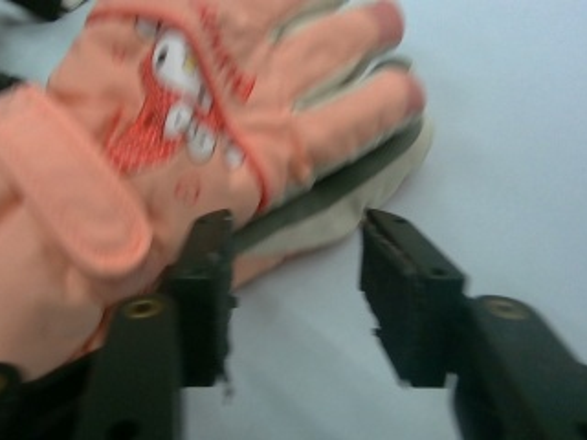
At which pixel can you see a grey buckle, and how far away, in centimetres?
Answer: I don't see any grey buckle in this image.
Check: the point at (443, 46) nearer than 55 centimeters to camera? Yes or no?
Answer: yes
Can you see the glove? Yes or no?
Answer: yes
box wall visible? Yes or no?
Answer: no
